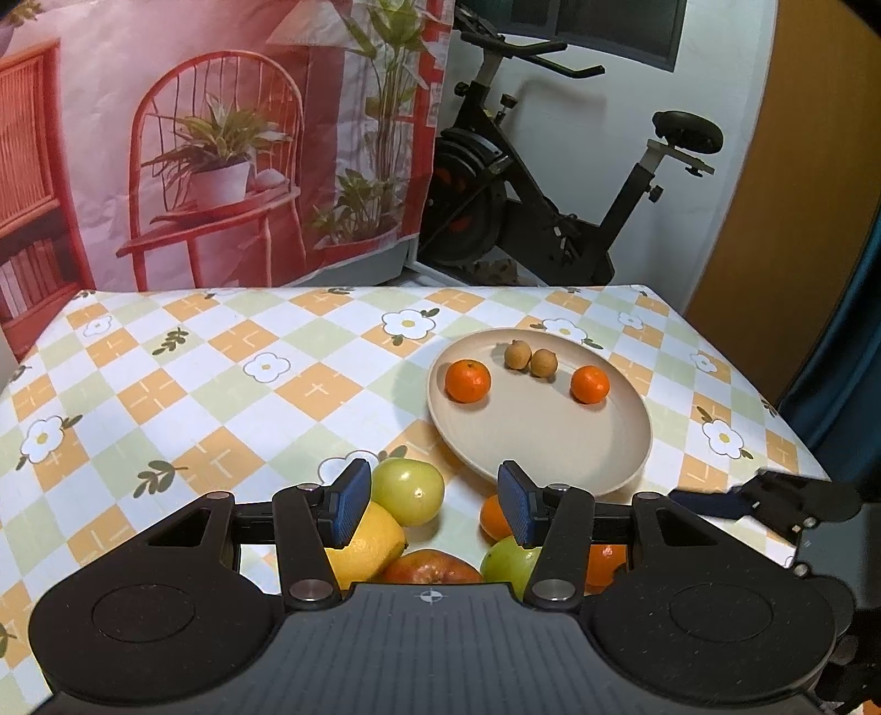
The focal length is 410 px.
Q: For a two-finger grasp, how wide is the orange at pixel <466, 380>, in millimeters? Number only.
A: 37
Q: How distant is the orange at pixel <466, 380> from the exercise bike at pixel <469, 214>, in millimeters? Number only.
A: 1119
